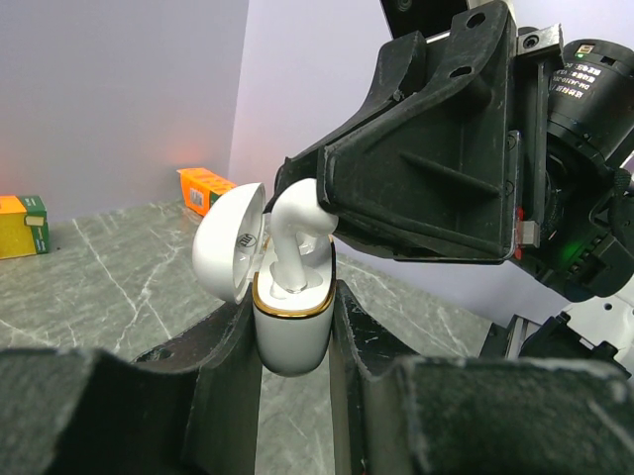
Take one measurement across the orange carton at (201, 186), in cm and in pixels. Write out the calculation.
Actual size ≈ 9.5 cm
Endpoints: (191, 208), (210, 171)
Size in the image = √((210 − 191)² + (208 − 171)²) = 42 px
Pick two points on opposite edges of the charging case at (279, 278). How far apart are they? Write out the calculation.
Actual size ≈ 5.2 cm
Endpoints: (218, 200), (328, 340)
Size in the image = √((328 − 218)² + (340 − 200)²) = 178 px
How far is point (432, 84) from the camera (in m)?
0.136
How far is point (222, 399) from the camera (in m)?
0.072
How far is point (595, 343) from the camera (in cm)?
35.6
